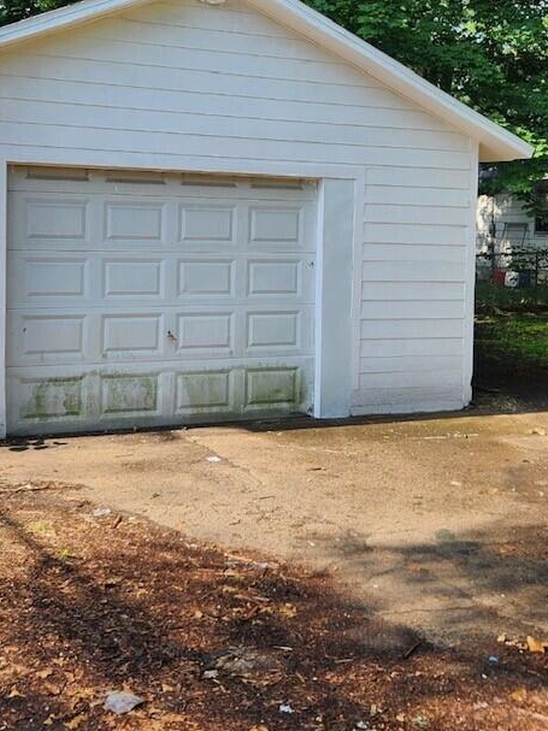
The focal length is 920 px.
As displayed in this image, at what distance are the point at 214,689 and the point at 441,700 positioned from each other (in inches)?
32.7

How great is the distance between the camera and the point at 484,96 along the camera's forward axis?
1373cm

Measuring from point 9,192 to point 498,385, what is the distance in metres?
5.91

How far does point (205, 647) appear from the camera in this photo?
3.97m

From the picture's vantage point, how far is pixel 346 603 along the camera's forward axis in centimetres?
443

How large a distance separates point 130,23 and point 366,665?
18.0 feet

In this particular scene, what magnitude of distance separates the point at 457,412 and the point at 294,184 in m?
2.74

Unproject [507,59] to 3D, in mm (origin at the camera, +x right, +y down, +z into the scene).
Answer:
(3708, -4838, 14017)

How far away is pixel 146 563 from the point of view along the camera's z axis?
16.0 feet

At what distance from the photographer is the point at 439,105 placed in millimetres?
8384

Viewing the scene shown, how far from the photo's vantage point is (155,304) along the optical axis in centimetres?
789

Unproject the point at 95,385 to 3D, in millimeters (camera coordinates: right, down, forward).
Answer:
(-1489, 149, 7831)

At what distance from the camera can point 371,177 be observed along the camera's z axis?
8.45 meters

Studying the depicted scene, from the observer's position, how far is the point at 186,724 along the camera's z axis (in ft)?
11.0

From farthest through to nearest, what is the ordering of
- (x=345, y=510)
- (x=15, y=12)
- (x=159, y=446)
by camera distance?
(x=15, y=12) → (x=159, y=446) → (x=345, y=510)

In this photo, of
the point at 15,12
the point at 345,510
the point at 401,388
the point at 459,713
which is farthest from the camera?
the point at 15,12

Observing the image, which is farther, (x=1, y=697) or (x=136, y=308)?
(x=136, y=308)

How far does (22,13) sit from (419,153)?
8302 mm

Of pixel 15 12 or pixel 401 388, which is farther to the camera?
pixel 15 12

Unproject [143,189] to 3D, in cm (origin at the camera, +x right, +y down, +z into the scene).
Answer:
(-111, -150, 773)

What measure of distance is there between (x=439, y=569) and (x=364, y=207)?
4373mm

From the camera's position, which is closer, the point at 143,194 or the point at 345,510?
the point at 345,510

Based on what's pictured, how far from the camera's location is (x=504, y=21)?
13.4 m
